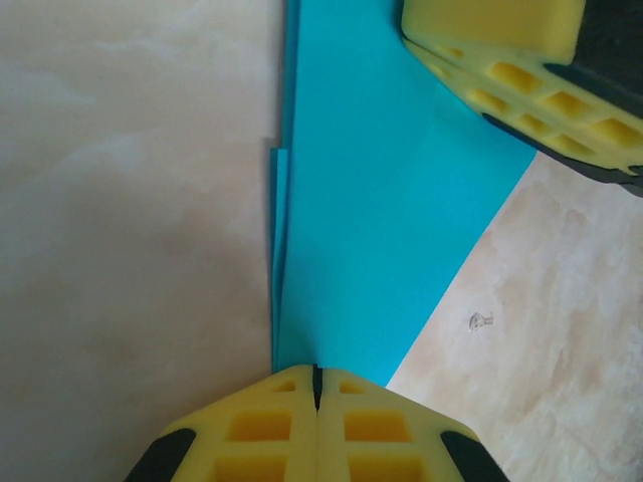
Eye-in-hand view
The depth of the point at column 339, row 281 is 3.8 inches.
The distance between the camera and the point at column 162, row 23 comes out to 2.6 inches.
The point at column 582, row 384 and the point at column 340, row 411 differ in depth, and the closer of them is the point at column 340, row 411.
